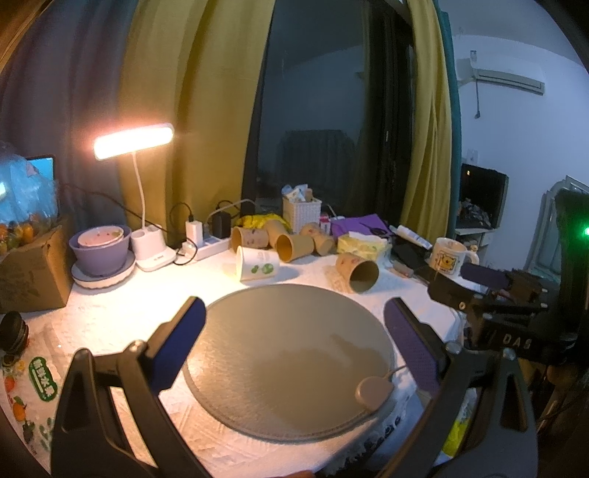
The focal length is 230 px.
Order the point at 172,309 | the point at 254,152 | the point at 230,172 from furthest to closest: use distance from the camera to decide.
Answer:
the point at 254,152 > the point at 230,172 > the point at 172,309

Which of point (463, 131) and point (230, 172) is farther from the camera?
point (463, 131)

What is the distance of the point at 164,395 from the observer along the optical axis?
0.19 m

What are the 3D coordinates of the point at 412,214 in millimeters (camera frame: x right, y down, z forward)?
(674, -127, 1137)

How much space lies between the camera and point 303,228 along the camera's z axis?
2.063 ft

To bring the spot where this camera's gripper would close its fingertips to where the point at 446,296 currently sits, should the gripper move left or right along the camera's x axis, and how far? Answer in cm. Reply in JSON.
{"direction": "right", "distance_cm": 11.7}

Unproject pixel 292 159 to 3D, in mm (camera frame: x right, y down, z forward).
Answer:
(0, -308, 852)

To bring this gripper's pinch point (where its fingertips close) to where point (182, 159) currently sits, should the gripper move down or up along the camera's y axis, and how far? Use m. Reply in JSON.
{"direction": "up", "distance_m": 0.233}

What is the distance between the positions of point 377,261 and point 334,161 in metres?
0.67

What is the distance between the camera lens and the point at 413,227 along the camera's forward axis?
1145 millimetres

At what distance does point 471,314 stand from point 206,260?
0.55 m

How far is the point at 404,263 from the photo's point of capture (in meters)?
0.56

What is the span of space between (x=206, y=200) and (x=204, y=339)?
1.311 feet

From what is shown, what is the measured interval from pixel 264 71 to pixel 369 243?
0.64 meters

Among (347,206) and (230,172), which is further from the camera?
(347,206)

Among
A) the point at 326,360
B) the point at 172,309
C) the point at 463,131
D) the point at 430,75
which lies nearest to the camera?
the point at 326,360

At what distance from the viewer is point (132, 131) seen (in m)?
0.28

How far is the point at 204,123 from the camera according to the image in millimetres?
485

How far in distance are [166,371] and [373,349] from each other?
1.015 ft

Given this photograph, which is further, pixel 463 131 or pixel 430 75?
pixel 463 131

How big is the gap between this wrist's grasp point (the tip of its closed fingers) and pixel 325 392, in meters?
0.19

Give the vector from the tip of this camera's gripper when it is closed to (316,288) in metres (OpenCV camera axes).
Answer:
(0.048, 0.071, 0.324)

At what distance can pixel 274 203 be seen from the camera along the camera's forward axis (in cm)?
83.6

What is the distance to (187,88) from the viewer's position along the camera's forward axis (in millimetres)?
431

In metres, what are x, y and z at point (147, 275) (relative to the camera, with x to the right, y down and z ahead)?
(-0.329, 0.087, 0.430)

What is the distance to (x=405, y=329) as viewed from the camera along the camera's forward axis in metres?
0.09

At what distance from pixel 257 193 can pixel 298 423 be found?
0.70 meters
